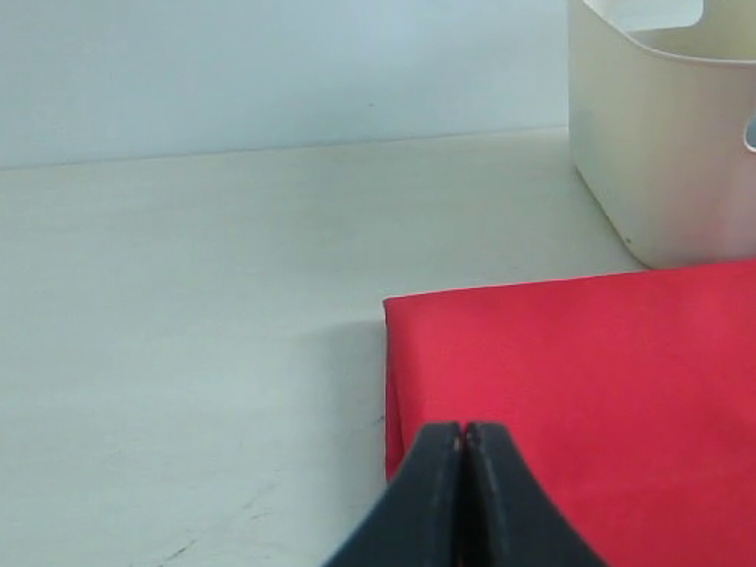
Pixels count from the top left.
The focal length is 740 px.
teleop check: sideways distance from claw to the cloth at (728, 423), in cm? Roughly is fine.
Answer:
right: 13 cm
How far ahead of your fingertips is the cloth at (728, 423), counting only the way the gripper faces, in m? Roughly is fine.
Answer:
0.21 m
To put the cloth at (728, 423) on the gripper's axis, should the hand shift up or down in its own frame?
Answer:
down
